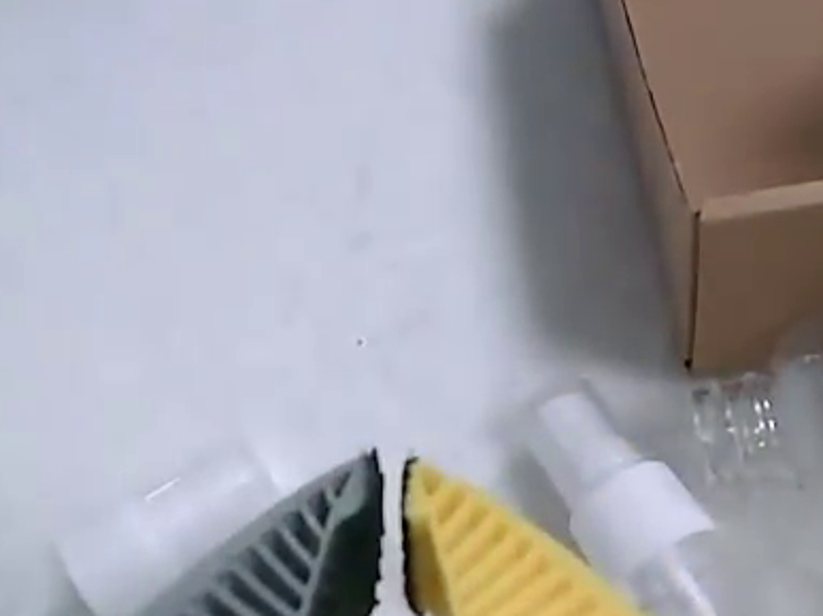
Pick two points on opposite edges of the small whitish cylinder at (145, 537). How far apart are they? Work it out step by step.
Actual span ≈ 4.2 cm
Endpoints: (78, 592), (251, 454)
Apparent span = sqrt((251 - 78)^2 + (592 - 454)^2) = 221 px
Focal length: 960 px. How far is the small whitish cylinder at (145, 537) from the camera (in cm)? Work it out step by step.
Distance from the camera = focal length * actual span / apparent span = 960 * 4.2 / 221 = 18.2 cm
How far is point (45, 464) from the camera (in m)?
0.214
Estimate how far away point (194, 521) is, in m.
0.193
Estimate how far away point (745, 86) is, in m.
0.231
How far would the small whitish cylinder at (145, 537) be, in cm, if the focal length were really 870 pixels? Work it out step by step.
Distance from the camera = focal length * actual span / apparent span = 870 * 4.2 / 221 = 16.5 cm
